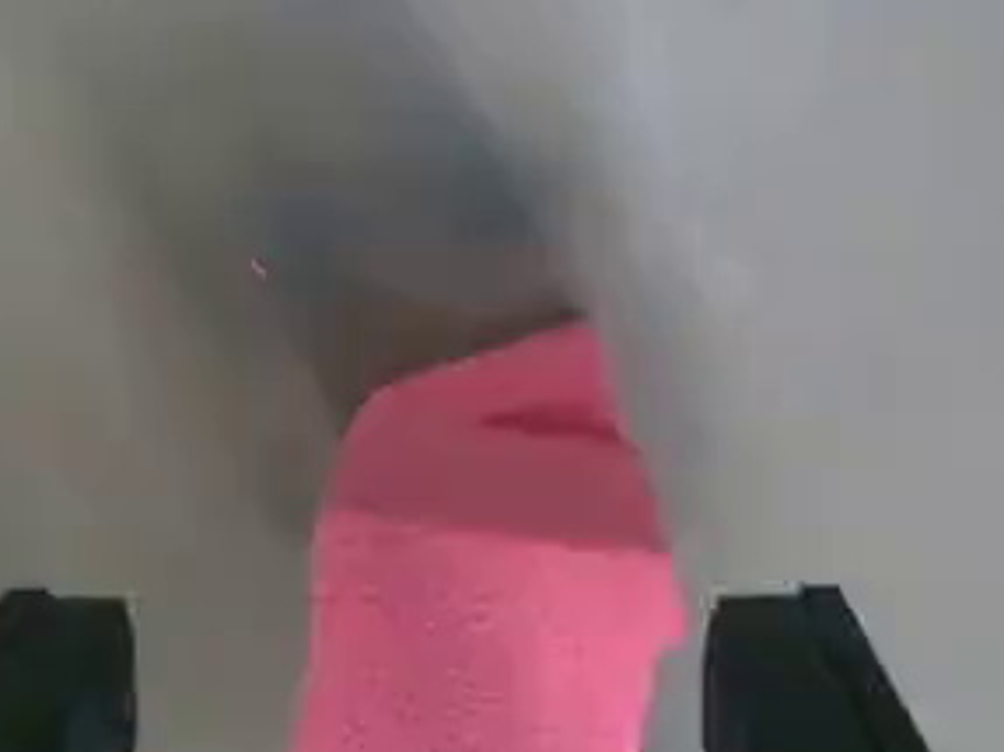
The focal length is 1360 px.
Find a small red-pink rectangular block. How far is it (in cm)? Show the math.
Pixel: (488, 624)
Opposite edges: (313, 566), (684, 616)
Apparent span = √((684 − 313)² + (616 − 566)²) = 374 px
Actual span ≈ 6.3 cm
Distance from the camera = focal length × actual span / apparent span = 1360 × 6.3 / 374 = 22.9 cm
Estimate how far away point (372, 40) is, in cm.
33.6
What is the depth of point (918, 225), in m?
0.341
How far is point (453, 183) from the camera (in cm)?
34.0
